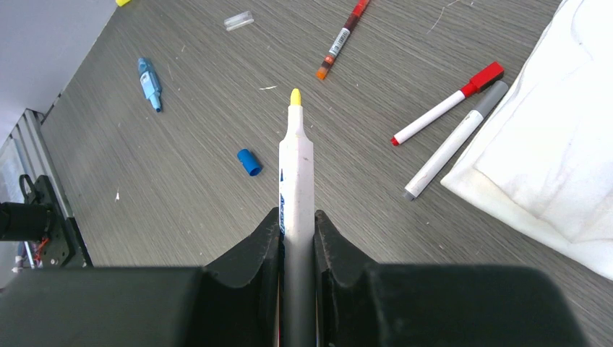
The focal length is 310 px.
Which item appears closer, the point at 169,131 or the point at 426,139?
the point at 426,139

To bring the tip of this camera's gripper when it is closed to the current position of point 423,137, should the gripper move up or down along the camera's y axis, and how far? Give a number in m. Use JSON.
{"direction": "up", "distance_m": 0.054}

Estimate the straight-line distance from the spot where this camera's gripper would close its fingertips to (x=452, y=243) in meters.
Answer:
0.17

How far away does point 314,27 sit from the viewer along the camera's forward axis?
1.184 feet

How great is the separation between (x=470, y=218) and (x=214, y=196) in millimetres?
277

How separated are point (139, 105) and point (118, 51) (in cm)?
14.5

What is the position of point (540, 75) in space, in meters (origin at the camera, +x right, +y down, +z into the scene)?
(0.176, -0.076, 0.229)

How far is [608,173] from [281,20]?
0.35 meters

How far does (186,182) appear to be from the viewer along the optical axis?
16.08 inches

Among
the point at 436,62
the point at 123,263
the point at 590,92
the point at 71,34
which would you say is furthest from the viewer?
the point at 71,34

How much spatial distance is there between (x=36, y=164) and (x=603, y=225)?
0.83 metres

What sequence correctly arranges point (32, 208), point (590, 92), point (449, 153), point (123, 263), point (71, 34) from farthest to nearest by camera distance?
point (71, 34) → point (32, 208) → point (123, 263) → point (449, 153) → point (590, 92)

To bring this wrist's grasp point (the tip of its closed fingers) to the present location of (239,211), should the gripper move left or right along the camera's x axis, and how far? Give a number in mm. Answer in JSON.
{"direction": "left", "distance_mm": 70}

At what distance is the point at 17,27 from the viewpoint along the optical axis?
0.59 metres

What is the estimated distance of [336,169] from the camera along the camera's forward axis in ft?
1.03

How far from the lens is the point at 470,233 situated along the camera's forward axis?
249 millimetres

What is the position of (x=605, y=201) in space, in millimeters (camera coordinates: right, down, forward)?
(195, 15, 199)

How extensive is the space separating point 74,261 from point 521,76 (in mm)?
623

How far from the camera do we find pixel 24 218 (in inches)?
19.30

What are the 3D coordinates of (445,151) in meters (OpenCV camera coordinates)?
(0.121, -0.022, 0.263)

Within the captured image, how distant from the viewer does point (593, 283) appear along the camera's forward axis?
210 millimetres

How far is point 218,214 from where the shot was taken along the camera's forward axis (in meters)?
0.37

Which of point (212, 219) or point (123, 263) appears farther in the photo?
point (123, 263)

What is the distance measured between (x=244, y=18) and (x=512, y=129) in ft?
1.13

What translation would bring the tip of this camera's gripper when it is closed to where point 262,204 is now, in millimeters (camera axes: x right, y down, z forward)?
(-42, 12, 198)

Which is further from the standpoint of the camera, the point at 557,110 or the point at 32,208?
the point at 32,208

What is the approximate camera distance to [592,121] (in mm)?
204
